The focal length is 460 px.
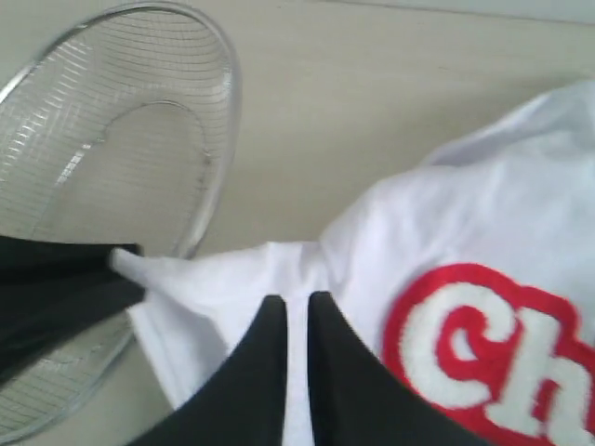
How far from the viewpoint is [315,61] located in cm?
35.8

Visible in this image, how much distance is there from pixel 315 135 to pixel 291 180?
3.9 cm

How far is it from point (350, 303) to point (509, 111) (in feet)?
0.54

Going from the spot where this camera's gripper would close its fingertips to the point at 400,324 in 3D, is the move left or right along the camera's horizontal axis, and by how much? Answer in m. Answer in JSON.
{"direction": "right", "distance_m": 0.056}

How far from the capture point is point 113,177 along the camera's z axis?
0.36 metres

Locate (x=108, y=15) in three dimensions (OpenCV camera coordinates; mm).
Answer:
(-145, -146, 358)

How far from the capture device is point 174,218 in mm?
331

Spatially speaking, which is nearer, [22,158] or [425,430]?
[425,430]

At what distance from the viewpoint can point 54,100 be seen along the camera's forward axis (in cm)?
37.8

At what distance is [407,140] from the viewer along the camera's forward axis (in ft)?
1.02

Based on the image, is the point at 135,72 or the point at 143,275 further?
the point at 135,72

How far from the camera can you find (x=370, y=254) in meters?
0.26

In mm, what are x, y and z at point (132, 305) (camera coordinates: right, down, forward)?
(-80, 50, 225)

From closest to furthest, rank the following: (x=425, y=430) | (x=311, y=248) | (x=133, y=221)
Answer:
(x=425, y=430) < (x=311, y=248) < (x=133, y=221)

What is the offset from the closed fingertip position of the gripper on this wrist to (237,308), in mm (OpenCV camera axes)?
(-33, 23, 125)

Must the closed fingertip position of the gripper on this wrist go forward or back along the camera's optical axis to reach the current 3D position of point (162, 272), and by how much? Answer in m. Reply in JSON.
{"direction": "forward", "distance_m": 0.105}

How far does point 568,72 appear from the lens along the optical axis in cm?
30.4

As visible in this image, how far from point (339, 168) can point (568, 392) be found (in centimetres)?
18.1

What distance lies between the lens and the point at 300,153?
328 millimetres

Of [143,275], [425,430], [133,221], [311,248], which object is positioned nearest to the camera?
[425,430]

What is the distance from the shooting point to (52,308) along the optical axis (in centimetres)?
18.4

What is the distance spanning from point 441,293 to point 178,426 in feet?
0.71

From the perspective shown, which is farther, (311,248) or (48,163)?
(48,163)

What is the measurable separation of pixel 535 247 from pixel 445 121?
0.10m

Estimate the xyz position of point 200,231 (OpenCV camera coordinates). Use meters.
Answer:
(-0.053, 0.016, 0.253)

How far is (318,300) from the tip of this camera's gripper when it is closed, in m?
0.01

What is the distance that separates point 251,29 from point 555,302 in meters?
0.30
